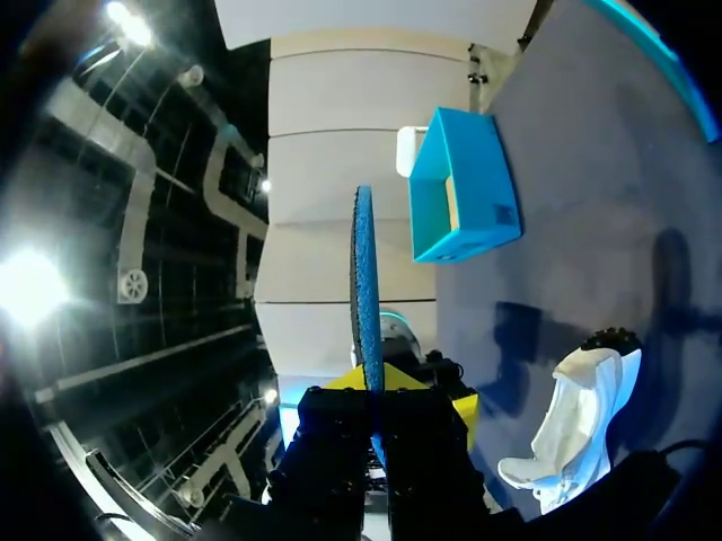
Query: distance from camera to point x=182, y=325? Use a full sentence.
Result: From the viewpoint of this photo, point x=182, y=325 is 3081 mm away.
Query: Along the viewing direction, how far away is point x=366, y=116? Use a full sentence.
Result: Seen from the camera, point x=366, y=116 lies at a depth of 1651 mm.
Query: Judging from the image, how far is point x=573, y=356 from point x=288, y=369? Use a full sentence.
Result: The distance from point x=573, y=356 to point x=288, y=369 is 2166 mm.
